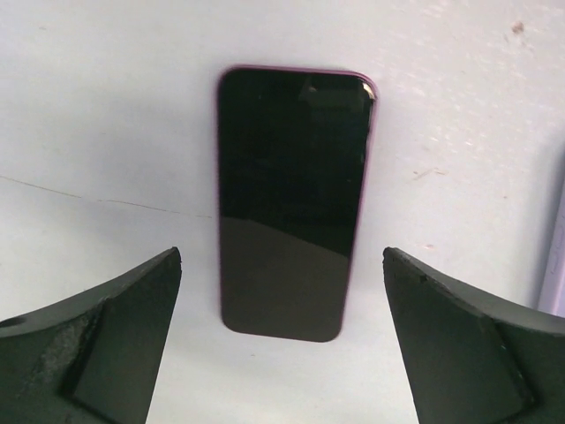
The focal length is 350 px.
* **the phone physical width (millimetres):** 71
